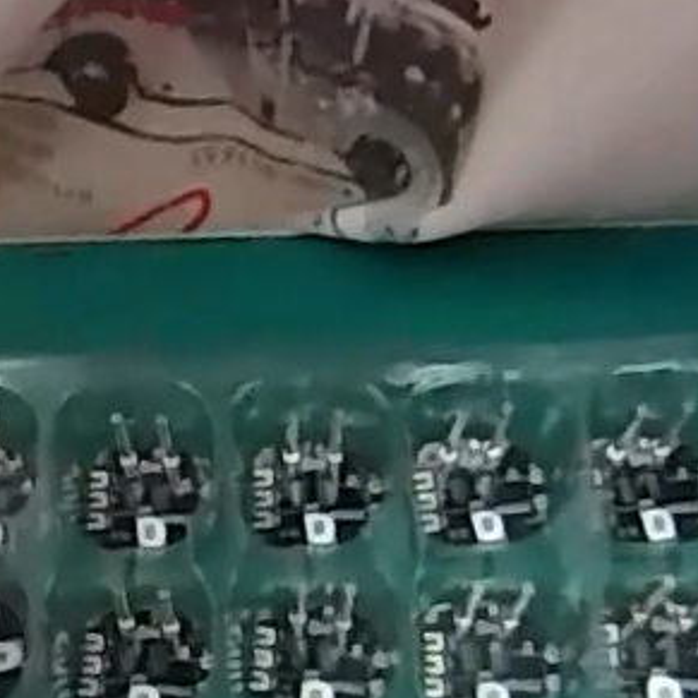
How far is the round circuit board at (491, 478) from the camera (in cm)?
25.8
